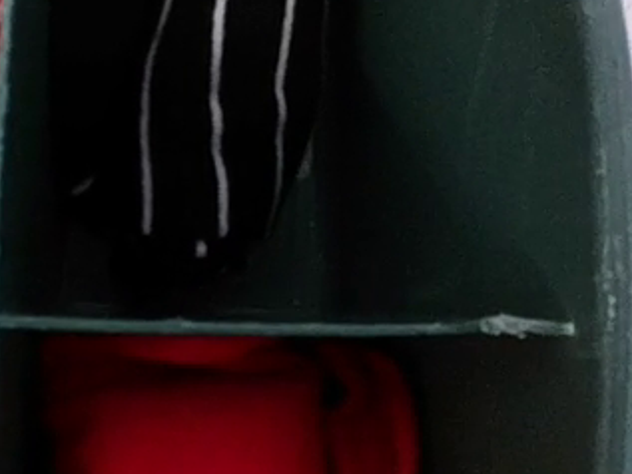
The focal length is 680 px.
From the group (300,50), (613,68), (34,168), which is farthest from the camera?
(300,50)

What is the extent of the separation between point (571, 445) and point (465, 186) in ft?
0.122

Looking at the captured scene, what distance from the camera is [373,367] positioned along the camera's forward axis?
3.80 inches

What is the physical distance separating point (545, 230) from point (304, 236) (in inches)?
2.77

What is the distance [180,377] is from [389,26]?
69mm

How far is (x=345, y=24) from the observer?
5.04 inches

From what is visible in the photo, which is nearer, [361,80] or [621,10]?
[621,10]

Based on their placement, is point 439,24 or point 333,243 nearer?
point 439,24

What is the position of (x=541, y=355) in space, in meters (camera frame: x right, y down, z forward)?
(0.025, 0.013, 0.072)

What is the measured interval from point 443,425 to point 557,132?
4.3 cm

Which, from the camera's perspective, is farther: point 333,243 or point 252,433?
point 333,243

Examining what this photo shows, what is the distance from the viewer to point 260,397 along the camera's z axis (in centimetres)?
7.8

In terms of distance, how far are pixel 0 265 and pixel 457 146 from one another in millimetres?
60

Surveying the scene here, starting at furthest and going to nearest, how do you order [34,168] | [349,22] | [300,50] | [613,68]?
[349,22] > [300,50] > [34,168] > [613,68]

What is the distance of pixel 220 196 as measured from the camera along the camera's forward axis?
10.4 cm

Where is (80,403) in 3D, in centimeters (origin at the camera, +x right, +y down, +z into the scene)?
(-2.7, 2.0, 7.5)

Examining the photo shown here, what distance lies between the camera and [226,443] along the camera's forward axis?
7.4cm

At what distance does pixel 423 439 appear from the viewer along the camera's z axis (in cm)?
9.5

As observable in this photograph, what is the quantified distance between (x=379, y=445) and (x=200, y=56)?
0.064 metres

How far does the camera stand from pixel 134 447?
0.072m

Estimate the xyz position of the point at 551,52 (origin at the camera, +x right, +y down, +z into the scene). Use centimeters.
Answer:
(2.7, -2.0, 7.2)

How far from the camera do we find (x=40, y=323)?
65 mm

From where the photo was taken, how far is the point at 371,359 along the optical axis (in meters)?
0.097
